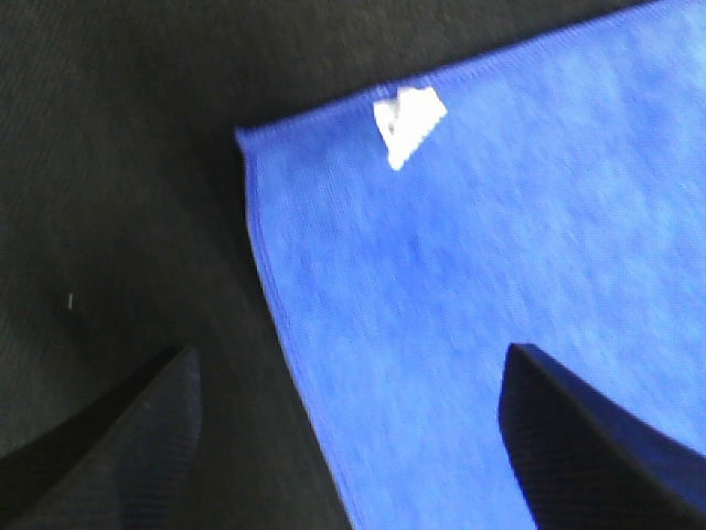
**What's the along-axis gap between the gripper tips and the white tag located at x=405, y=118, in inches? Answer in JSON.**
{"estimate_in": 4.0}

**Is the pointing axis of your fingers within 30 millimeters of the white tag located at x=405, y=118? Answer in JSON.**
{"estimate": false}

